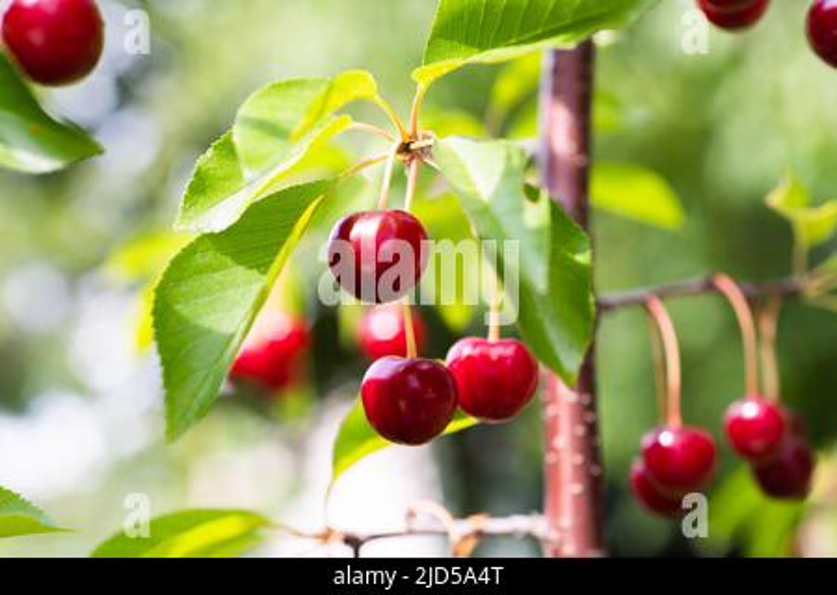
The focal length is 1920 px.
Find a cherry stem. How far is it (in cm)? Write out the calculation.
Position in the image: (668, 359)
Edges: (657, 298), (677, 426)
Size in pixels = sqrt((677 - 657)^2 + (426 - 298)^2) = 130 px
Real size: about 3.6 cm
Distance from the camera = focal length * real size / size in pixels = 1920 * 3.6 / 130 = 53.2 cm
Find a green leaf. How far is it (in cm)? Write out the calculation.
Position in the image: (222, 298)
Edges: (168, 434), (294, 186)
Size in pixels = sqrt((294 - 168)^2 + (434 - 186)^2) = 278 px
Real size: about 5.4 cm
Distance from the camera = focal length * real size / size in pixels = 1920 * 5.4 / 278 = 37.3 cm
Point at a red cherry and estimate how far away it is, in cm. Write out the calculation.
Position in the image: (378, 253)
Edges: (330, 264), (426, 238)
Size in pixels = sqrt((426 - 330)^2 + (264 - 238)^2) = 99 px
Real size: about 2.0 cm
Distance from the camera = focal length * real size / size in pixels = 1920 * 2.0 / 99 = 38.8 cm
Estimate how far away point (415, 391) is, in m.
0.397
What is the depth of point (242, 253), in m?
0.380
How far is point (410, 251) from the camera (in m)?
0.376
